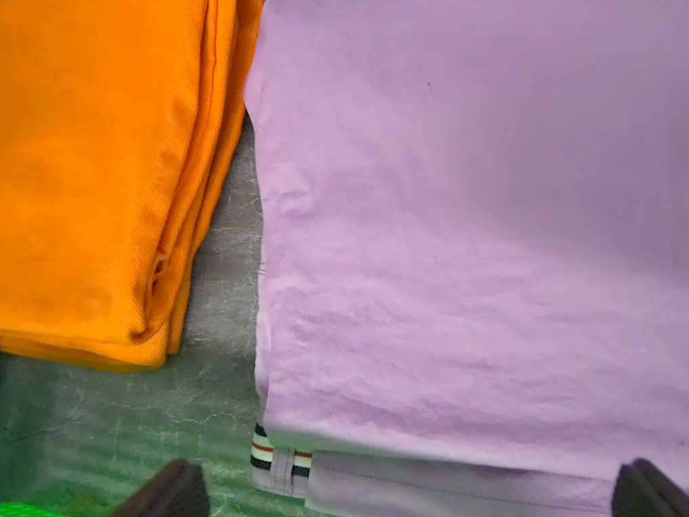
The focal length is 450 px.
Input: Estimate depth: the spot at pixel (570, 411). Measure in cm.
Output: 20.5 cm
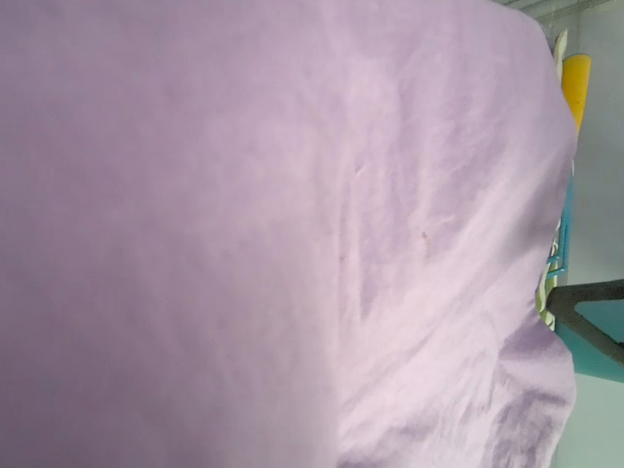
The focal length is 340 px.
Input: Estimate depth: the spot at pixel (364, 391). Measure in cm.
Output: 10.8 cm
